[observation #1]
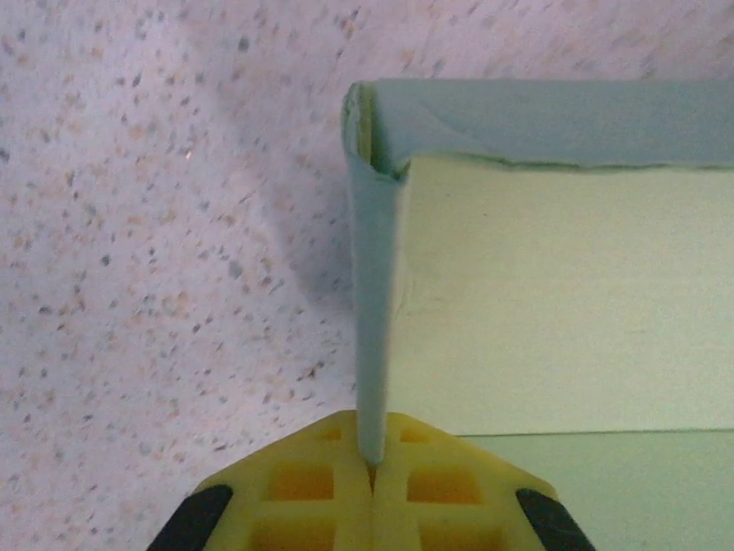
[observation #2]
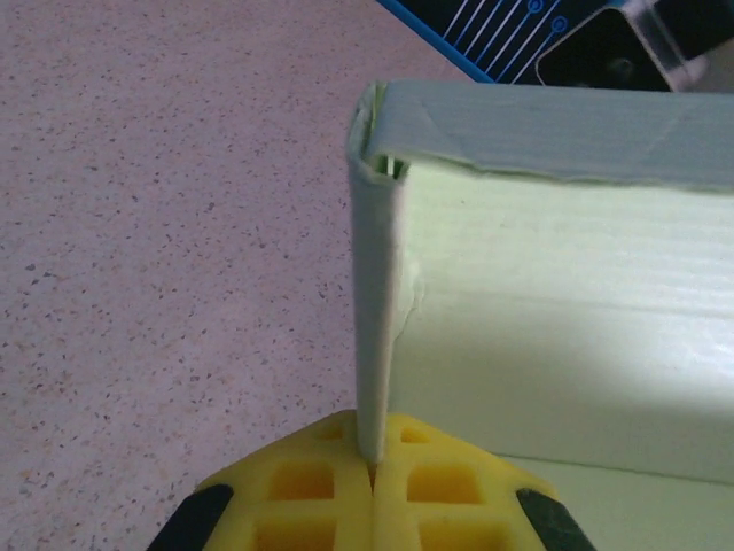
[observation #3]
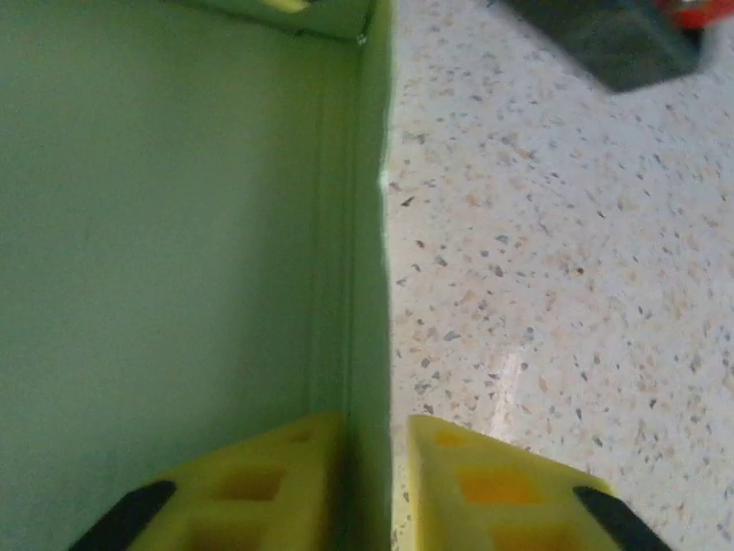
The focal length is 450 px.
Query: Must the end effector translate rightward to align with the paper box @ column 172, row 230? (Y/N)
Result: N
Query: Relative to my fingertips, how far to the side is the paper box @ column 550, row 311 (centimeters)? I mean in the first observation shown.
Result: 4.1 cm to the right
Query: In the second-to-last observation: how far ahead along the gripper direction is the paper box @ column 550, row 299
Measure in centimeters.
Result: around 1.9 cm
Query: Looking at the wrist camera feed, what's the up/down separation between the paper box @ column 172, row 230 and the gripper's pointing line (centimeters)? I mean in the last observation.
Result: 3.6 cm up
